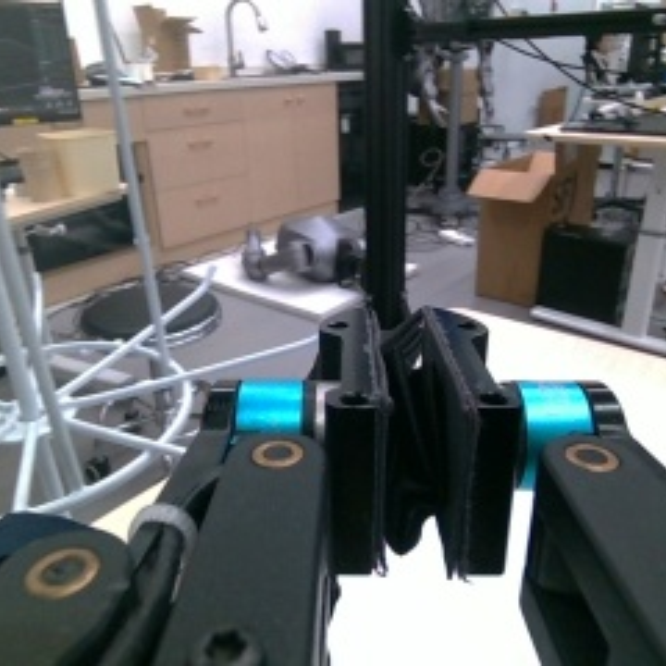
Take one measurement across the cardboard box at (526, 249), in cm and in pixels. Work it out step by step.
True span ≈ 60.3 cm
Edge pixels: (521, 303), (535, 154)
Span in pixels = sqrt((535 - 521)^2 + (303 - 154)^2) = 150 px
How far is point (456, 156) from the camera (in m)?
3.543
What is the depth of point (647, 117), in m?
2.079
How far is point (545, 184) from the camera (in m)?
2.171
